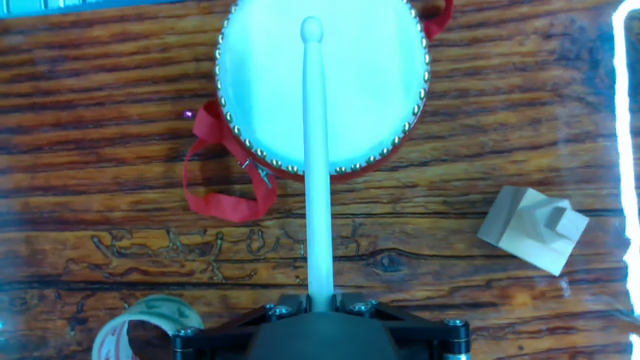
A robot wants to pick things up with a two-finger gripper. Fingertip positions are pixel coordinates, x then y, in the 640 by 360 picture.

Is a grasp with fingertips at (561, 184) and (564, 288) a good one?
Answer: Yes

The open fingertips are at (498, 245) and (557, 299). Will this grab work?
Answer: No

